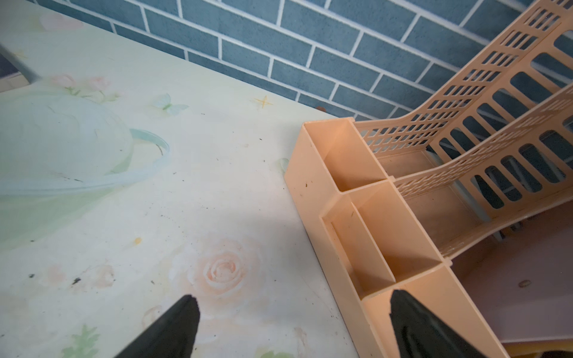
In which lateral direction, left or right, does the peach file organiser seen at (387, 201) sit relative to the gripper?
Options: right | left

right

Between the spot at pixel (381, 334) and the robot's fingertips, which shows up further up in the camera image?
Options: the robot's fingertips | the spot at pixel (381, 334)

the robot's fingertips

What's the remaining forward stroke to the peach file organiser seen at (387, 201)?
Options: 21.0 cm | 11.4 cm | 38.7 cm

11.4 cm

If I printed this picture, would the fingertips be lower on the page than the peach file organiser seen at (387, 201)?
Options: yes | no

yes

